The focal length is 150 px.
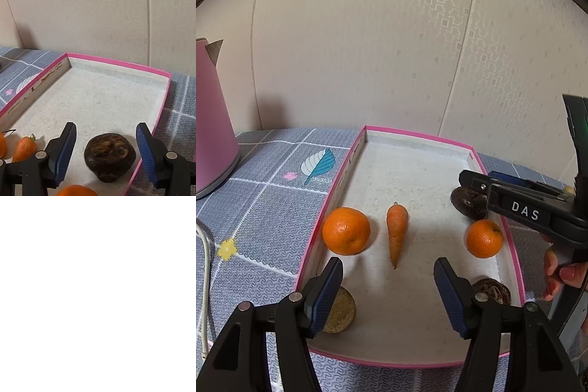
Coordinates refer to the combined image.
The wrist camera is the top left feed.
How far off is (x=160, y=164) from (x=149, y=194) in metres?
0.07

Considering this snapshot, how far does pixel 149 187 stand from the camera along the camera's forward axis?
11.9 cm

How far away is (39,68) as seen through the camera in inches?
11.79

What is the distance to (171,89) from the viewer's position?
19.7 centimetres

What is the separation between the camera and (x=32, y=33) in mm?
359

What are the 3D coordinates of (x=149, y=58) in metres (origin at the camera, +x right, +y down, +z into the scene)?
(0.087, -0.067, 0.241)

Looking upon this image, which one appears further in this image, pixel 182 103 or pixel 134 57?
pixel 134 57

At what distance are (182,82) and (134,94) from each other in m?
0.08

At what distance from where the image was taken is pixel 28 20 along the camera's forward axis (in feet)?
1.08

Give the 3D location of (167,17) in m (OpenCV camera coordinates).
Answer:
(0.097, -0.113, 0.175)

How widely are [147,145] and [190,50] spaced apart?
0.585ft

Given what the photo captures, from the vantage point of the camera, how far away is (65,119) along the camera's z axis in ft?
0.63

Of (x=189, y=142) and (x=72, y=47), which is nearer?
(x=189, y=142)

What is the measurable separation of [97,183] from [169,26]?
21.9 cm

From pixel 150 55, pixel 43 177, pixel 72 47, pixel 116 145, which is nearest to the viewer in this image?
pixel 43 177

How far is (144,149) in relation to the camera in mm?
91

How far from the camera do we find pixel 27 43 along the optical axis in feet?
1.33
